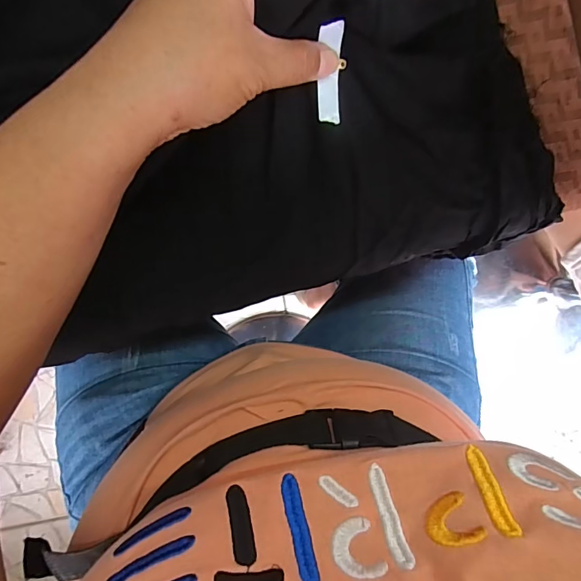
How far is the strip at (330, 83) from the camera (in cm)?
22.3
